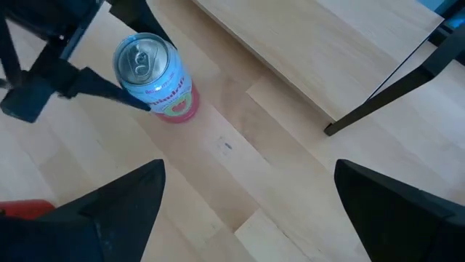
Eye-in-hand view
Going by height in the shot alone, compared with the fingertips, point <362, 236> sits lower.
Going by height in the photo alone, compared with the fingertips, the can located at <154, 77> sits higher.
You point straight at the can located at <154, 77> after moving 8.3 centimeters to the left and 2.5 centimeters up.
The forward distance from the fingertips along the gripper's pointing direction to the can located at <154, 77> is 12.6 centimeters.
